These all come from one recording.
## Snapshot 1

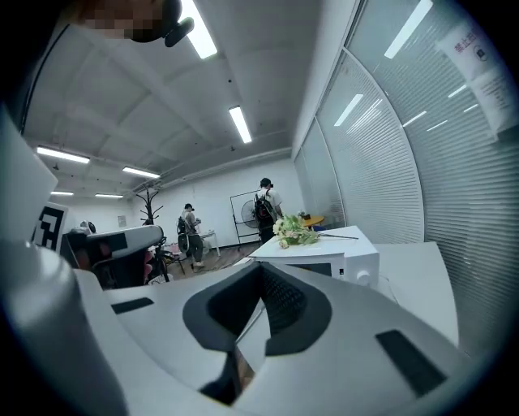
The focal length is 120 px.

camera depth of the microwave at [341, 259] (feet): 1
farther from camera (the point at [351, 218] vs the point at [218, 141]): point at [218, 141]
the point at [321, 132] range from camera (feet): 5
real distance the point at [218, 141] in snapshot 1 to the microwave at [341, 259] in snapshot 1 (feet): 16
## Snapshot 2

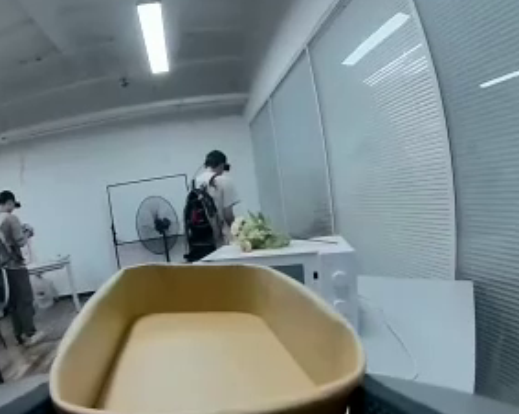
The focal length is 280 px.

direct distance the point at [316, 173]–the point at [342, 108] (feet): 2
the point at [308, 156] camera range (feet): 9
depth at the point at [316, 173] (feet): 8
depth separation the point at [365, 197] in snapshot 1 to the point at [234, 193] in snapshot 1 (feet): 11
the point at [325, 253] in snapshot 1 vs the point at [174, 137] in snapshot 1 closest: point at [325, 253] in snapshot 1
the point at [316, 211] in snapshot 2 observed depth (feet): 9
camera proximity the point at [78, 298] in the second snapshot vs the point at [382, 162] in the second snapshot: point at [382, 162] in the second snapshot
